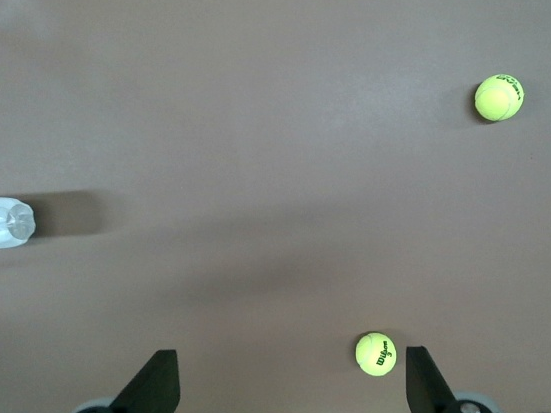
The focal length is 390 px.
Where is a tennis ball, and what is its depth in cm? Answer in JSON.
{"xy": [499, 96], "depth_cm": 56.1}
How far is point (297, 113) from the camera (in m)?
0.626
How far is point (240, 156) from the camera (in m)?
0.641
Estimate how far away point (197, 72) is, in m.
0.621
